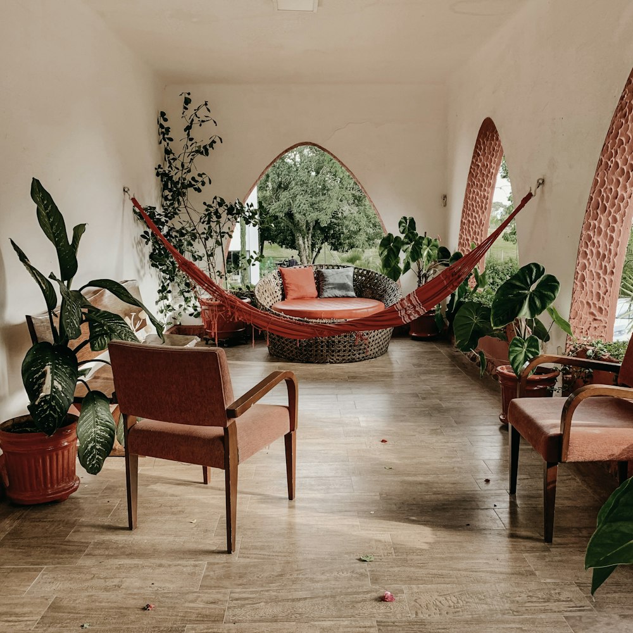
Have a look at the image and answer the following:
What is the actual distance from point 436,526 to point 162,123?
4510mm

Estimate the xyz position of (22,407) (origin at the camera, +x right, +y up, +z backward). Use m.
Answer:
(-1.32, -0.41, -2.76)

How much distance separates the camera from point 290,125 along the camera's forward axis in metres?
5.76

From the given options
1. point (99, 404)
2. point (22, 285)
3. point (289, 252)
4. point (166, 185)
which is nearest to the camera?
point (99, 404)

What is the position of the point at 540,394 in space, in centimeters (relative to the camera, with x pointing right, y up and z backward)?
(116, -41, -318)

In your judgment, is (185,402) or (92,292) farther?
(92,292)

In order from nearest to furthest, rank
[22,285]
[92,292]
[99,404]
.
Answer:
1. [99,404]
2. [22,285]
3. [92,292]

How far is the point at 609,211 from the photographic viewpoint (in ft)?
9.66

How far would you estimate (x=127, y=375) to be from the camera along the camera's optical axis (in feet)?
6.85

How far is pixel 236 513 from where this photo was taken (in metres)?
2.25

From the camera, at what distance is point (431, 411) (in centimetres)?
359

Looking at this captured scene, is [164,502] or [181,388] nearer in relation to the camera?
[181,388]

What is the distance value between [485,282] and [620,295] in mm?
775

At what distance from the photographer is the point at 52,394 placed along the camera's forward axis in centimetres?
222

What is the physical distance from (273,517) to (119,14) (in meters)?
3.15

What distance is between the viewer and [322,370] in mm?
4574

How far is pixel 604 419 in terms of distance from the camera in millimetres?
2197

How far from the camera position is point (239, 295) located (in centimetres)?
566

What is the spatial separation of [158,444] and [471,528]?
1.17m

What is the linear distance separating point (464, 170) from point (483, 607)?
163 inches

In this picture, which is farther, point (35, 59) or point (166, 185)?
point (166, 185)

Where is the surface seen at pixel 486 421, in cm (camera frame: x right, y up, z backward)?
(94, -58, -340)

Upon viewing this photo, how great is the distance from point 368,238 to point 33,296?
250 inches
